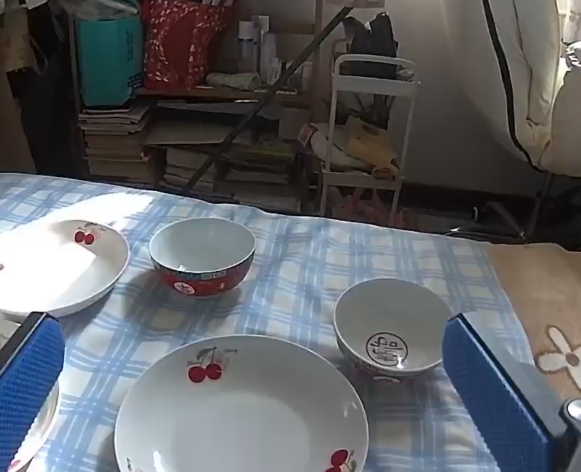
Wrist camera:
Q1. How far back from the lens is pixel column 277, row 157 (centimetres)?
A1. 124 centimetres

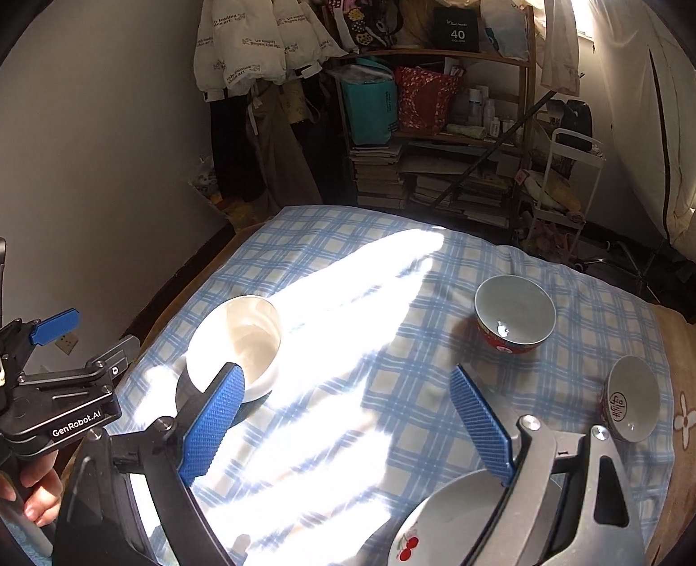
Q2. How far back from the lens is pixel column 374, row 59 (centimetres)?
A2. 72 centimetres

